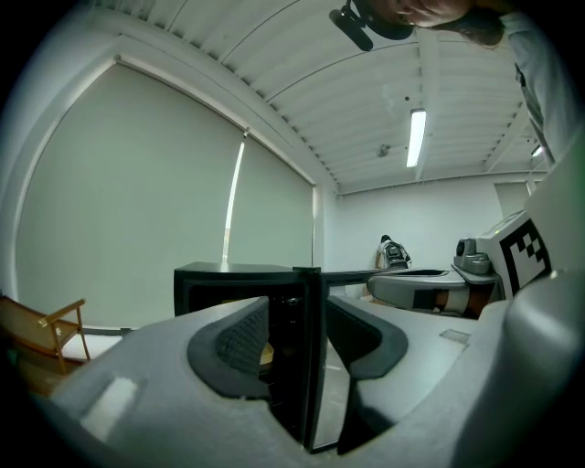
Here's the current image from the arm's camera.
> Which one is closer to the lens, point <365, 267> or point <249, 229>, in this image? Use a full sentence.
Between point <365, 267> and point <249, 229>, the one more in the foreground is point <249, 229>.
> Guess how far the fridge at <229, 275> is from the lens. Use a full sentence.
In this image, the depth of the fridge at <229, 275> is roughly 0.30 m.
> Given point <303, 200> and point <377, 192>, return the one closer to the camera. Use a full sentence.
Of point <303, 200> and point <377, 192>, the lower depth value goes to point <303, 200>.
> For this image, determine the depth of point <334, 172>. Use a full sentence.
In this image, the depth of point <334, 172> is roughly 2.86 m.
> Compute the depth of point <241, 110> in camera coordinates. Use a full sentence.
From the viewpoint of this photo, point <241, 110> is 1.21 m away.
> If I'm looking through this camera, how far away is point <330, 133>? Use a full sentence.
Point <330, 133> has a depth from the camera of 1.84 m.
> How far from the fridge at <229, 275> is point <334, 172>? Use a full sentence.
Taking depth into account, point <334, 172> and the fridge at <229, 275> are 3.11 m apart.
